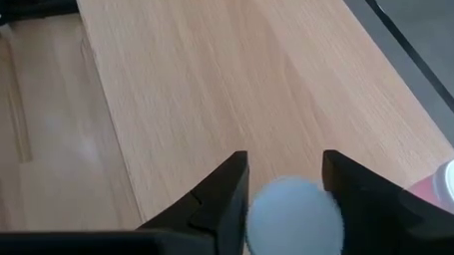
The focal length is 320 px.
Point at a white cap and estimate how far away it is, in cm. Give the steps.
Location: (294, 217)
Opposite edges: (246, 230), (342, 230)
Size in the image = 342 - 246 = 96 px
Actual size ≈ 2.4 cm
Distance = focal length * actual size / size in the image = 320 * 2.4 / 96 = 8.0 cm
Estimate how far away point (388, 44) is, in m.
1.772
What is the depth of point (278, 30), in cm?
23.0
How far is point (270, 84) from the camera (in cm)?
20.5
